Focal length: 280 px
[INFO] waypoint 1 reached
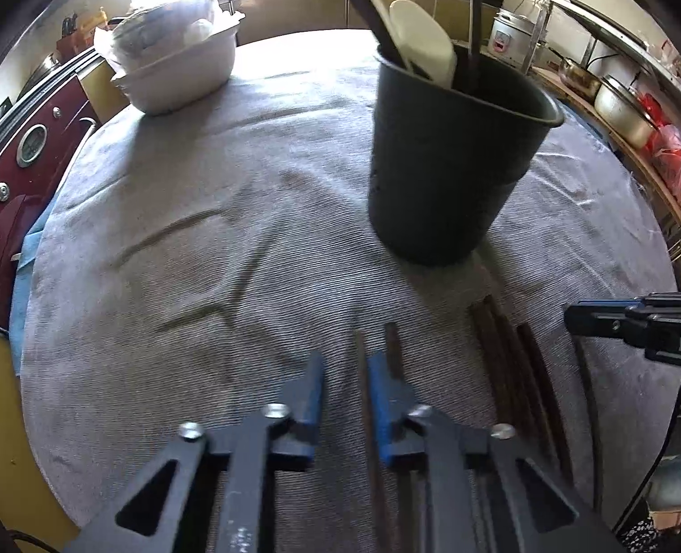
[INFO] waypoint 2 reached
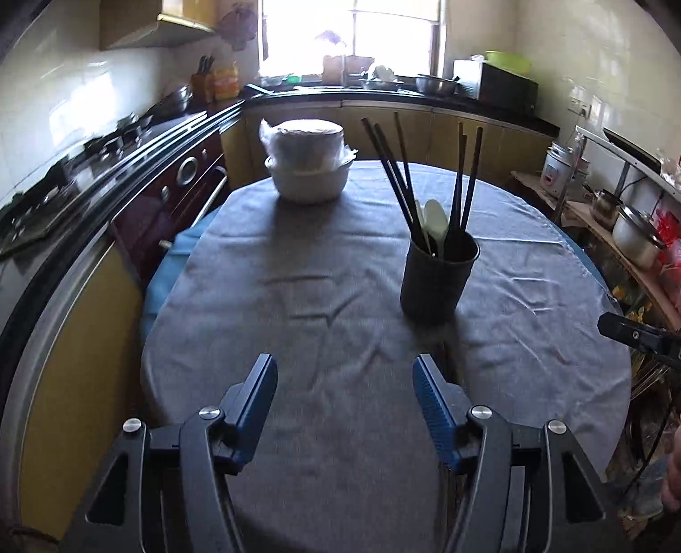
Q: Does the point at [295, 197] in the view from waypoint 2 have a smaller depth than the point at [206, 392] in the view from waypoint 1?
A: no
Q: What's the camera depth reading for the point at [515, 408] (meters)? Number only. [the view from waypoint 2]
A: 0.236
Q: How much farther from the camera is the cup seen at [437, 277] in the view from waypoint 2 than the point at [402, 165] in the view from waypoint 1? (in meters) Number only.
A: 0.171
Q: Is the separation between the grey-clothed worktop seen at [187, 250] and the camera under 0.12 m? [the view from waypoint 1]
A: no
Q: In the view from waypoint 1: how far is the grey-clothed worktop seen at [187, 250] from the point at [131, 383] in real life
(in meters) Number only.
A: 0.091
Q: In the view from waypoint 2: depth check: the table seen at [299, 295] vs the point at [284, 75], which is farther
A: point at [284, 75]
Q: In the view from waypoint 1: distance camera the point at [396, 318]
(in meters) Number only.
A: 0.138
